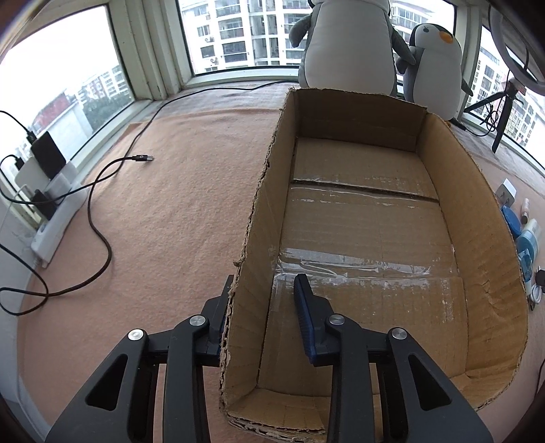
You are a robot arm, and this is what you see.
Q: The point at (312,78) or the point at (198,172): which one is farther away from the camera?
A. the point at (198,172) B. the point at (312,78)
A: B.
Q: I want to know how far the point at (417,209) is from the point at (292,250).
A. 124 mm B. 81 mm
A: A.
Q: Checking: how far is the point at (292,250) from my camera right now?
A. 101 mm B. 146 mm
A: B.
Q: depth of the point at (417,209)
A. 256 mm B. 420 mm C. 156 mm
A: C.
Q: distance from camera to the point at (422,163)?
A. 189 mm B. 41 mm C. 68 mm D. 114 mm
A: A.
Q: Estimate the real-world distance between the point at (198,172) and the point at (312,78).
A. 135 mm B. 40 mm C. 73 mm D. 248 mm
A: D.
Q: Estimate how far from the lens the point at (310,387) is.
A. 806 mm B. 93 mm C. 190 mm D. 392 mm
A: B.
